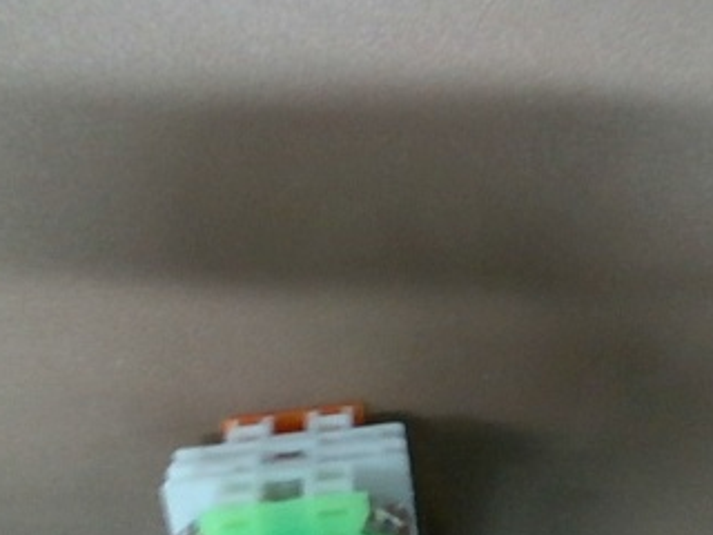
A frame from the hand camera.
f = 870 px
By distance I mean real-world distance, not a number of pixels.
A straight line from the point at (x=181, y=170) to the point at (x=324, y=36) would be 3.0 cm long.
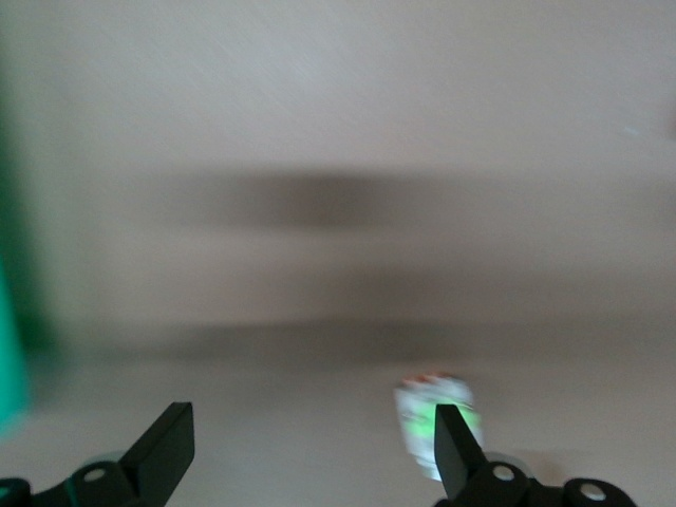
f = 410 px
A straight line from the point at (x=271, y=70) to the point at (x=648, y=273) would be 25.8 cm long.
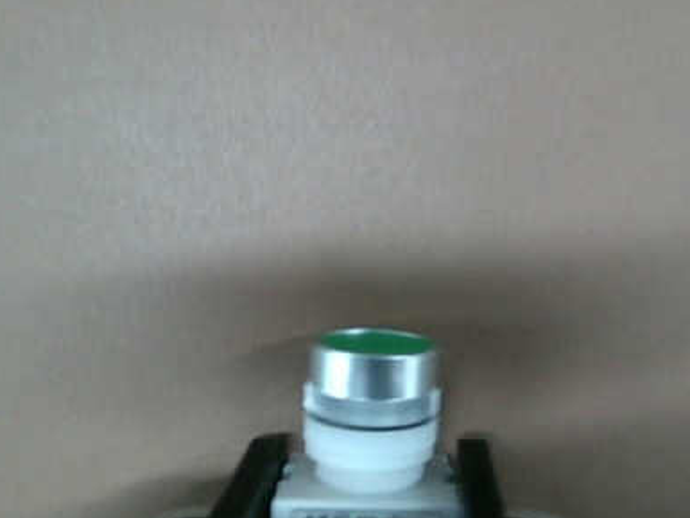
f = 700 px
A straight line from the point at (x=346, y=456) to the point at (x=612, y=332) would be 7.0 cm long.
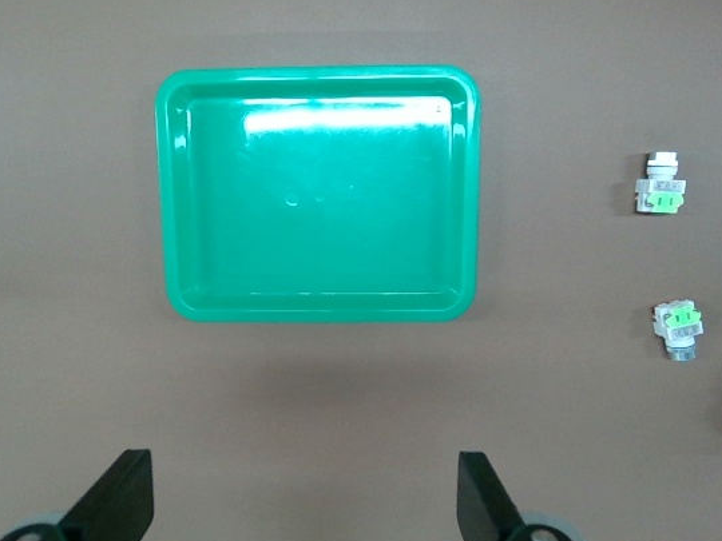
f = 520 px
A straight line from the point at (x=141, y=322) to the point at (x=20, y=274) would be 15.0 cm long.
